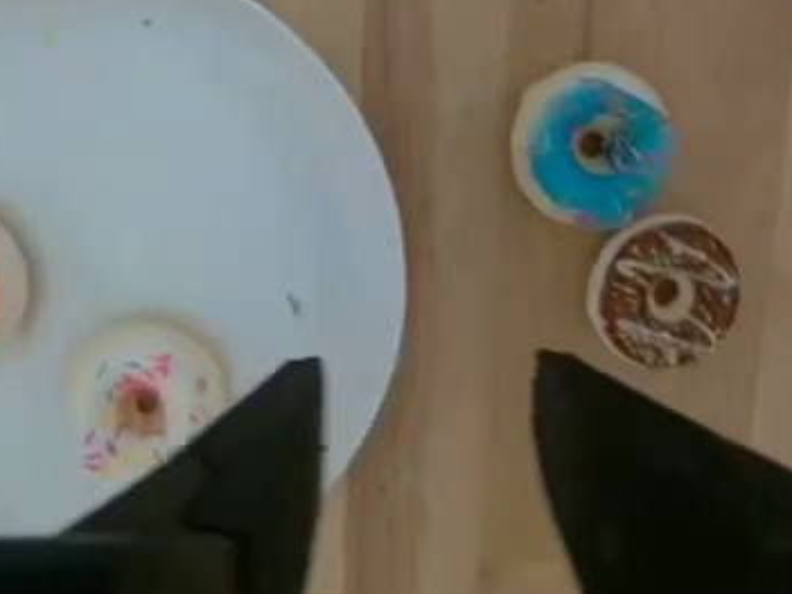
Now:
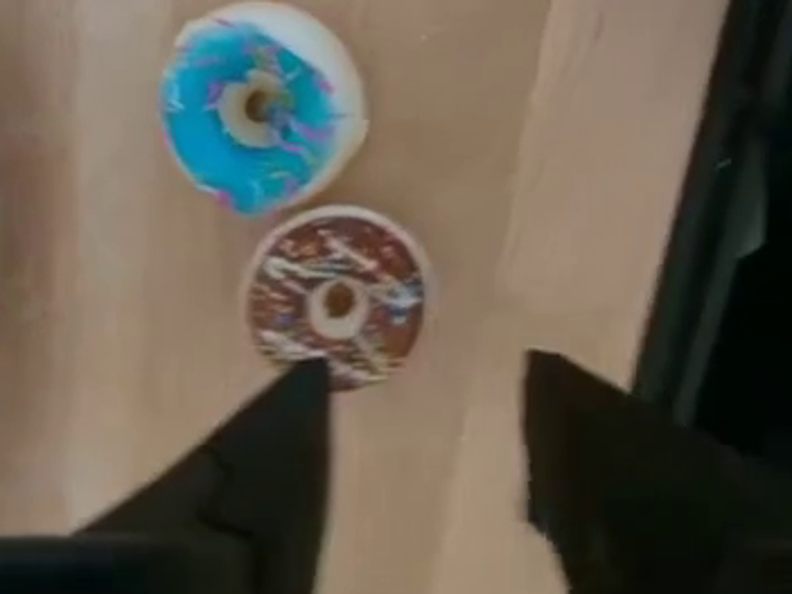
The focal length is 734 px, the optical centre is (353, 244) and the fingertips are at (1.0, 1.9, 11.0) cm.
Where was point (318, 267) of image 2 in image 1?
[661, 263]
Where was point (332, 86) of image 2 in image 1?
[668, 120]
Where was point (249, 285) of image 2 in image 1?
[602, 285]
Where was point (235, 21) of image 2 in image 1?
[589, 77]
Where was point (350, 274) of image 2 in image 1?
[685, 266]
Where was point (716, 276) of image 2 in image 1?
out of view
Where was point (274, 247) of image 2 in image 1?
[621, 252]
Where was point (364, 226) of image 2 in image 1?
[691, 228]
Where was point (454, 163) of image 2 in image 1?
[736, 173]
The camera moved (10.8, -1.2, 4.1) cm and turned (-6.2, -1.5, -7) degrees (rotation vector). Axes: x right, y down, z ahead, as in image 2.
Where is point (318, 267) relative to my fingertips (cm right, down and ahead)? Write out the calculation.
Same point in image 1: (661, 263)
Lens distortion: small
With the camera's turn undone = (661, 263) rotated by (6.2, 1.5, 7) degrees = (684, 222)
Shift in x = 684 - 318 = 366 px
Pixels from centre = 684 - 353 = 331 px
Depth = (focal length · move right - pixels from centre · move ahead) / shift = (734 · 10.8 - 331 · 4.1) / 366 = (7927.2 - 1357.1) / 366 = 6570.1 / 366 = 18.0 cm
Right of the camera = (x - centre x) · depth / focal length = (318 - 353) · 18.0 / 734 = -0.9 cm
Down from the camera = (y - centre y) · depth / focal length = (267 - 244) · 18.0 / 734 = 0.6 cm
From the fingertips = (right, down, depth) - fingertips = (-0.9, 0.6, 18.0) - (1.0, 1.9, 11.0) = (-1.9, -1.3, 7.0) cm
Would closing now pinch that exact spot? no
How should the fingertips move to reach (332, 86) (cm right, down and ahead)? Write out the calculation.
Same point in image 1: (668, 120)
Lens distortion: small
With the camera's turn undone = (668, 120) rotated by (6.2, 1.5, 7) degrees = (716, 77)
Shift in x = 716 - 332 = 384 px
Pixels from centre = 716 - 353 = 363 px
Depth = (focal length · move right - pixels from centre · move ahead) / shift = (734 · 10.8 - 363 · 4.1) / 384 = (7927.2 - 1488.3) / 384 = 6438.9 / 384 = 16.8 cm
Right of the camera = (x - centre x) · depth / focal length = (332 - 353) · 16.8 / 734 = -0.5 cm
Down from the camera = (y - centre y) · depth / focal length = (86 - 244) · 16.8 / 734 = -3.6 cm
From the fingertips = (right, down, depth) - fingertips = (-0.5, -3.6, 16.8) - (1.0, 1.9, 11.0) = (-1.5, -5.5, 5.8) cm
Would closing now pinch that exact spot? no
